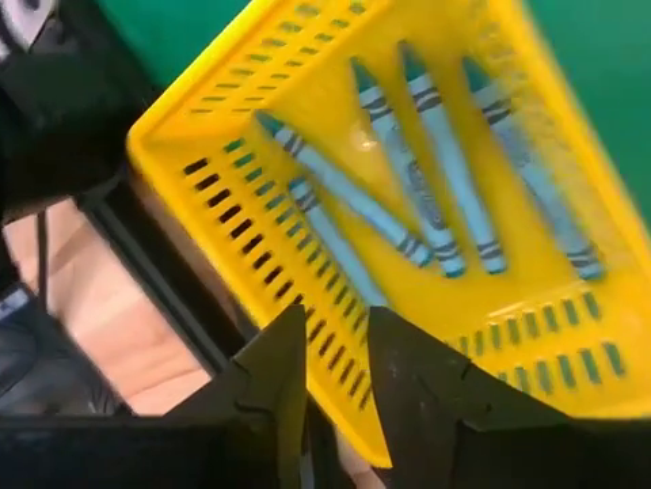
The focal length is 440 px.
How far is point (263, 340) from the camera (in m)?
0.084
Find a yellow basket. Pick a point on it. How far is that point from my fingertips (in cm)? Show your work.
Where the fingertips would meet: pixel (338, 325), depth: about 11.0 cm
Yellow basket: pixel (175, 125), depth: about 14.6 cm
Ahead = object depth - fingertip depth = 14.6 - 11.0 = 3.6 cm
Right of the fingertips: about -5.1 cm
Down from the fingertips: about -6.0 cm
Straight-line distance = sqrt(ahead^2 + right^2 + down^2) = sqrt(3.6^2 + (-5.1)^2 + (-6.0)^2) = 8.7 cm
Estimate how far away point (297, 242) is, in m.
0.183
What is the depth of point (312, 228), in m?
0.188
